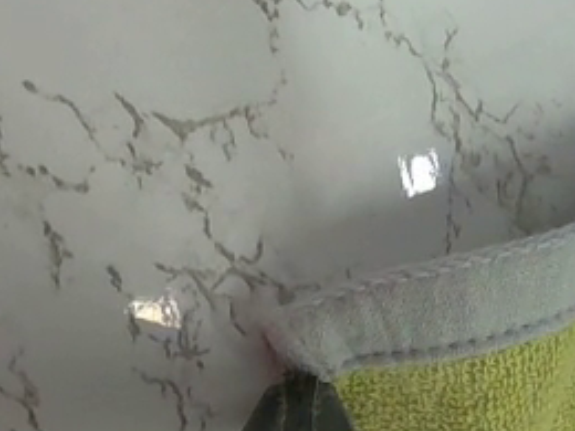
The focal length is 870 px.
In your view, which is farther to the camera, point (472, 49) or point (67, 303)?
point (472, 49)

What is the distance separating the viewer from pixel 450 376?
150 mm

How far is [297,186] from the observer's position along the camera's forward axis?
149mm

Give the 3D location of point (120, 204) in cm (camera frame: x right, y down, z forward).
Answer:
(-2.6, -0.2, 13.6)

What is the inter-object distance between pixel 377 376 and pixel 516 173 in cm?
5.2

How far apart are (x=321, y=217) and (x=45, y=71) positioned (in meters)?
0.052

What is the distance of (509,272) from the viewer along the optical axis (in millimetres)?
153

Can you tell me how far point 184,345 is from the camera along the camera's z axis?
143 millimetres

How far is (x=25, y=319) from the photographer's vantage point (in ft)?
0.429

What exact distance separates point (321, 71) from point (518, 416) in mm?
72

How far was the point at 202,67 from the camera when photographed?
14.0cm

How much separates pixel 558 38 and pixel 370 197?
5.2 centimetres

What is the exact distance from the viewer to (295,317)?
5.78 inches

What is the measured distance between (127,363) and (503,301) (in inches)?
2.61

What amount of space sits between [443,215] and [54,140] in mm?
73

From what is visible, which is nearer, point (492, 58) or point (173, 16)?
point (173, 16)

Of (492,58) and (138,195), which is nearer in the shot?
(138,195)

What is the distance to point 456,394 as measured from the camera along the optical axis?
151mm

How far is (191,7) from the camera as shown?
0.455 ft

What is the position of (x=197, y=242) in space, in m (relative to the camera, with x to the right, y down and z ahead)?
(-0.015, 0.005, 0.142)

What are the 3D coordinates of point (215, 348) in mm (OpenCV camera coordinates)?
(-12, 22, 145)
